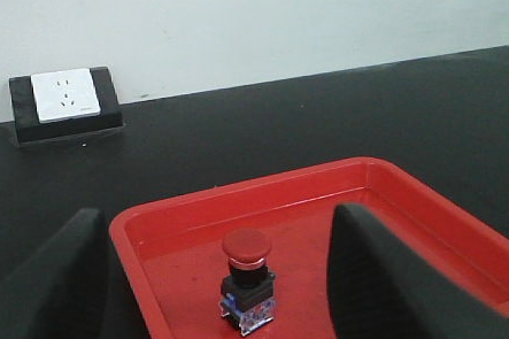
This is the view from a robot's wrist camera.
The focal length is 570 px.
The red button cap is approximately 4 cm in width.
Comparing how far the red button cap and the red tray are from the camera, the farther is the red tray.
